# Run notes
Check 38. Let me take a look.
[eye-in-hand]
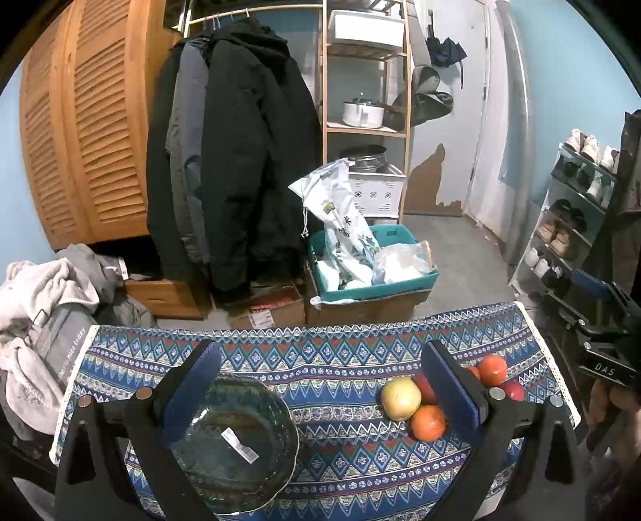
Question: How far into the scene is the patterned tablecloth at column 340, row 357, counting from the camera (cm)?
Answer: 43.3 cm

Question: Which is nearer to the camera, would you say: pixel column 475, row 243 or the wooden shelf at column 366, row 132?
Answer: The wooden shelf at column 366, row 132

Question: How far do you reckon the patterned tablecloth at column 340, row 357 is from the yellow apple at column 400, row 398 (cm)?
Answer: 14.3 cm

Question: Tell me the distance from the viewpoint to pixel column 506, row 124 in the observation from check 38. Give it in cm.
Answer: 110.3 cm

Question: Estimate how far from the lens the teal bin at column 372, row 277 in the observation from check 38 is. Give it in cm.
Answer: 68.4 cm

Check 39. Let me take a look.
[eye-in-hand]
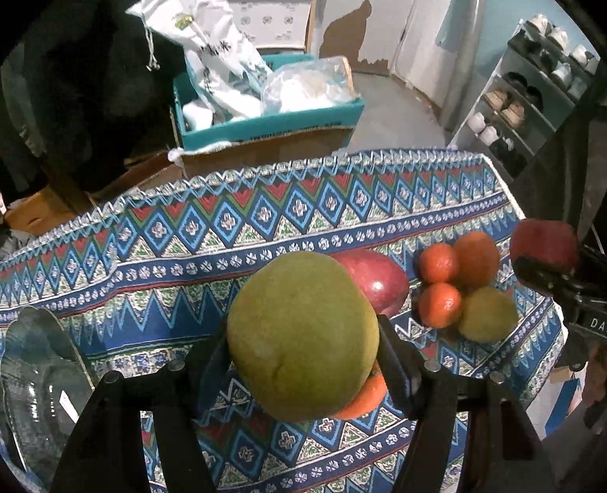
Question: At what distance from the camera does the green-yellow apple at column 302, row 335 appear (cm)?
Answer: 7.6 cm

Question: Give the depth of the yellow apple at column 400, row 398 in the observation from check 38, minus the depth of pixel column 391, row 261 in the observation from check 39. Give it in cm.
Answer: 14.7 cm

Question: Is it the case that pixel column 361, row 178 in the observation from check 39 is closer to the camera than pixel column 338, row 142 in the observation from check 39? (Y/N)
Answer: Y

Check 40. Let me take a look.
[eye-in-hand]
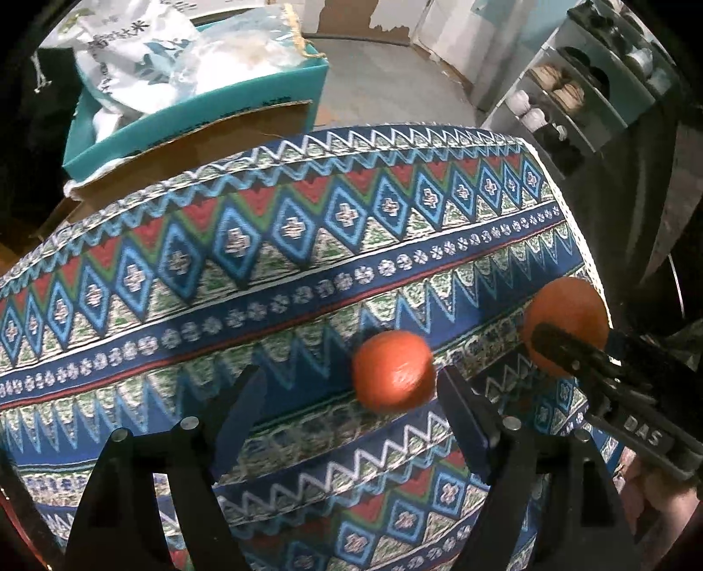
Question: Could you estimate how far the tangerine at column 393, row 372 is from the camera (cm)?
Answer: 12.2 cm

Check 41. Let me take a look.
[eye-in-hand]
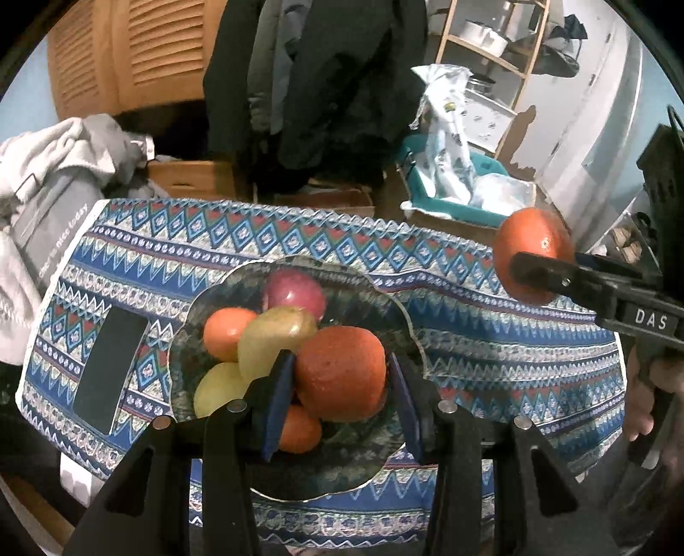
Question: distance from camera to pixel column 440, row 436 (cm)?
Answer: 6.3 cm

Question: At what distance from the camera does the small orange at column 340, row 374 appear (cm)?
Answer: 10.1 cm

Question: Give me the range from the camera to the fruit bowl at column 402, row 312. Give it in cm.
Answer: 25.8 cm

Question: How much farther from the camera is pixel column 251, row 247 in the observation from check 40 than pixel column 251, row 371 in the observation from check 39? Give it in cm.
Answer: 7.0 cm

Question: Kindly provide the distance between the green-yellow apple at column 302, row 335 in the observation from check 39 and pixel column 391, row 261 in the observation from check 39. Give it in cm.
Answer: 12.2 cm

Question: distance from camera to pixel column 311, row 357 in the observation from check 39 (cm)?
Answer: 7.3 cm

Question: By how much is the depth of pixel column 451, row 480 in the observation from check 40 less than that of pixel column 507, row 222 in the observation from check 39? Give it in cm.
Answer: 15.0 cm

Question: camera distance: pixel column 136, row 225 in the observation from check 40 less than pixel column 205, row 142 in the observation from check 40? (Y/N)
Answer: Y

